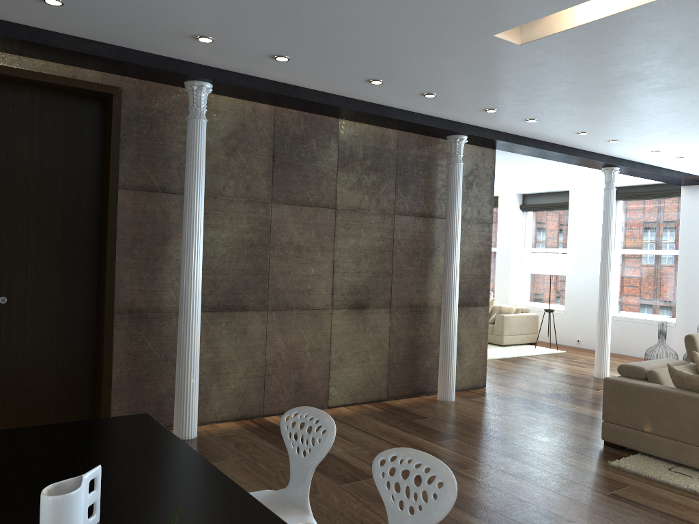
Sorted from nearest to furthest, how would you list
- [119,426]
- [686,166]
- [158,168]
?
[119,426]
[158,168]
[686,166]

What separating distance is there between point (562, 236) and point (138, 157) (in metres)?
9.32

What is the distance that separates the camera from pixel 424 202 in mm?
6706

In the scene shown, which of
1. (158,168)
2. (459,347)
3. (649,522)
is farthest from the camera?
(459,347)

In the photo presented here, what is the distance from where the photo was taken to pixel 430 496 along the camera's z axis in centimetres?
203

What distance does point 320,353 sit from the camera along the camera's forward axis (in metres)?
5.99

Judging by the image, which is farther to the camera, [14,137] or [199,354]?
[199,354]

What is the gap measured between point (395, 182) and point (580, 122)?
1.97 metres

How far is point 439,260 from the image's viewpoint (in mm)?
6863

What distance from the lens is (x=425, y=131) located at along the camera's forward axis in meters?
6.42

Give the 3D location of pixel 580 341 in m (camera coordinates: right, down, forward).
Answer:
(4.29, 1.48, 11.25)

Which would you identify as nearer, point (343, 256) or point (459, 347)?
point (343, 256)

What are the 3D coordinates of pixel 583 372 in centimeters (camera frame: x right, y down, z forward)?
(337, 159, 874)

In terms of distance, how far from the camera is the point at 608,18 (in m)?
3.56

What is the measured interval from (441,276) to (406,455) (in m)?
4.79

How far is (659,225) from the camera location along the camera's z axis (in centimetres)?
1048

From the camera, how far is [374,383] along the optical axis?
638 centimetres

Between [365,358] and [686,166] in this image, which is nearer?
[365,358]

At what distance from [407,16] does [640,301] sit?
877 cm

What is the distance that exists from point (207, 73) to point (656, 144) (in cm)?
530

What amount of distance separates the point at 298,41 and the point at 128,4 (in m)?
1.11

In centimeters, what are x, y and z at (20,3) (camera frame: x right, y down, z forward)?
(-201, -158, 370)

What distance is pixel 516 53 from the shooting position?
13.9 ft
